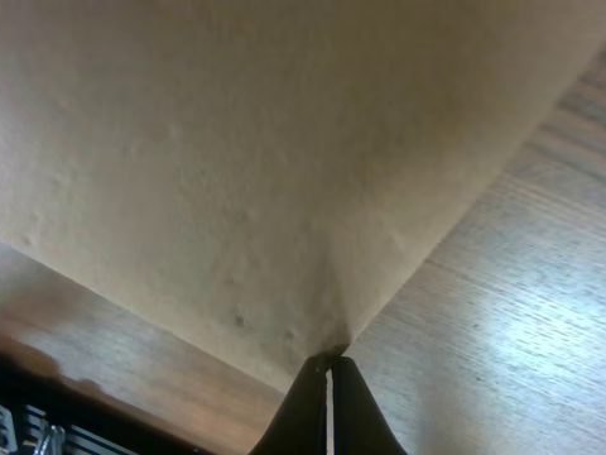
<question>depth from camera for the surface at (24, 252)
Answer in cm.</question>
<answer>28.1 centimeters.</answer>
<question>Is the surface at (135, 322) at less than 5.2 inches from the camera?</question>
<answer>No.</answer>
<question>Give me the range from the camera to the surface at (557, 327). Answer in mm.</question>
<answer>195 millimeters.</answer>
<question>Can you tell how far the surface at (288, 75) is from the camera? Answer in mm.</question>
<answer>167 millimeters.</answer>
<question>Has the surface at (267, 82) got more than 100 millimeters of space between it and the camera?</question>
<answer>Yes.</answer>
